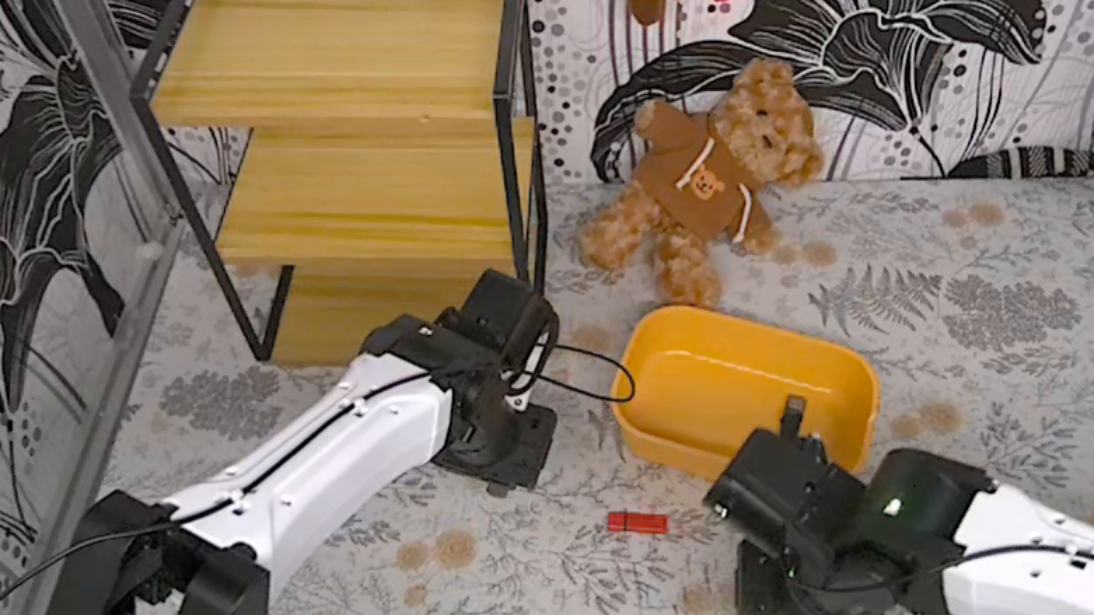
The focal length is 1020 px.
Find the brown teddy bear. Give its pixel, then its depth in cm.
(709, 182), 112.2 cm
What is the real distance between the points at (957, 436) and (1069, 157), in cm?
41.7
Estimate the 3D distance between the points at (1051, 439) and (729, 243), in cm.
39.2
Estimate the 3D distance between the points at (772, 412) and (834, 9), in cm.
43.6
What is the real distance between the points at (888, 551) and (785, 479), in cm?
8.9
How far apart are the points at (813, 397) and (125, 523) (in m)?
0.707
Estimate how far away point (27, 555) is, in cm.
99.3
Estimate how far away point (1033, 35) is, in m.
1.122
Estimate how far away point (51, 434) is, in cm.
102.9
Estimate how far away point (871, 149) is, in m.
1.237
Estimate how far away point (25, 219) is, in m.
0.983
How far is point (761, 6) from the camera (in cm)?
109.1
